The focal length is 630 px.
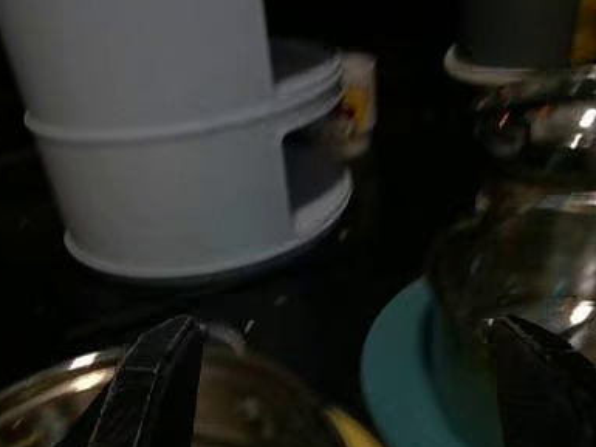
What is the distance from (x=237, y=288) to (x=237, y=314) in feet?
0.109

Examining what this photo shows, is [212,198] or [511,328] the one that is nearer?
[511,328]

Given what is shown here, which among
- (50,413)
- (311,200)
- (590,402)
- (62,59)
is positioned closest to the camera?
(590,402)

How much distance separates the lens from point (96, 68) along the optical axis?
1.257 feet

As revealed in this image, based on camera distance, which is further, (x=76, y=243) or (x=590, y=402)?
(x=76, y=243)

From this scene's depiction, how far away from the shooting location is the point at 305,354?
0.353 metres

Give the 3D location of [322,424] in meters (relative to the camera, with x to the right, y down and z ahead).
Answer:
(0.009, 0.072, 0.222)

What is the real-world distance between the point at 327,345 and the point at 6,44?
0.281 metres

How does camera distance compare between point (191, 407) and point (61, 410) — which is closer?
point (191, 407)

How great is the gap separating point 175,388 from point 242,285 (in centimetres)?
35.0

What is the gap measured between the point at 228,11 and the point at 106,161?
122 millimetres

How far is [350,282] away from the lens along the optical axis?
0.420 meters

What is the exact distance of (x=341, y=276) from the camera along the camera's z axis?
430mm

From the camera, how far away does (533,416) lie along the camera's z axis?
0.086 meters

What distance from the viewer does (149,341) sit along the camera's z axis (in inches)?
3.65

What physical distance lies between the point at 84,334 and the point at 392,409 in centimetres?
22.0

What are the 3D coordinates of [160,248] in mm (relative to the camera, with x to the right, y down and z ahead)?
(-94, 17, 430)

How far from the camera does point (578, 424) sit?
0.075 m

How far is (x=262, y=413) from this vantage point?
0.247 m

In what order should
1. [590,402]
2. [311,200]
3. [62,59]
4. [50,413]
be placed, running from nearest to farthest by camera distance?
[590,402], [50,413], [62,59], [311,200]

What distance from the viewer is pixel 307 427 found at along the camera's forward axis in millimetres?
227

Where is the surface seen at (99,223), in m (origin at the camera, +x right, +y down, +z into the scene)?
(-0.138, 0.000, 0.441)

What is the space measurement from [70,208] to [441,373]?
0.969 ft
